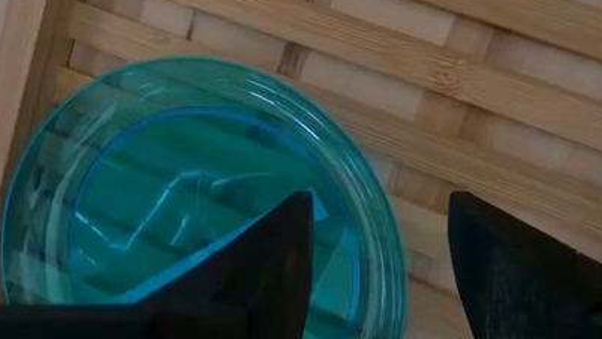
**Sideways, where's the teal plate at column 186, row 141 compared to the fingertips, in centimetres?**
left by 7.1

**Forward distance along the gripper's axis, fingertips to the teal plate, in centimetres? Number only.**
7.6

